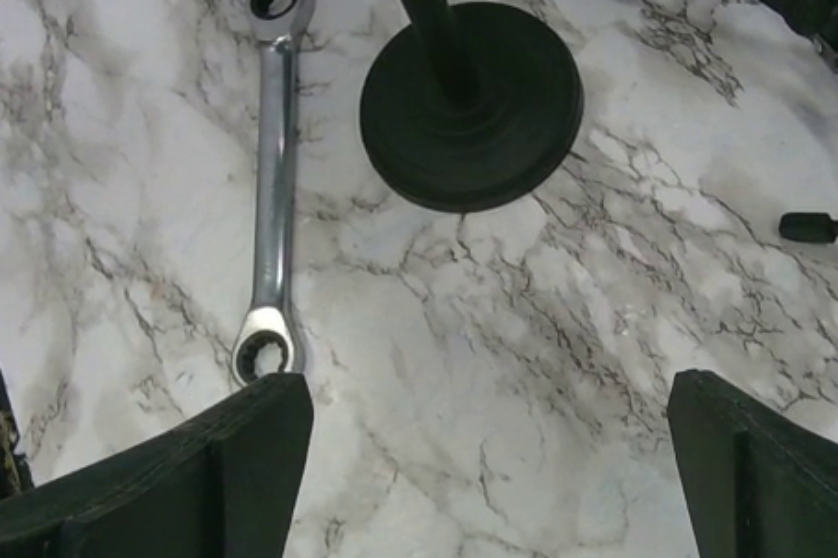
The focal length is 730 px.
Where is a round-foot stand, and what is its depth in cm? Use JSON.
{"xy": [458, 159], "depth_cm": 33.9}
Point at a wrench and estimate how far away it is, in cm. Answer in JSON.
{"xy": [281, 2], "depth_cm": 40.3}
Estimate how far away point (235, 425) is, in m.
0.111
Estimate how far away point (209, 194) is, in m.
0.373
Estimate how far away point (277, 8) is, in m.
0.402
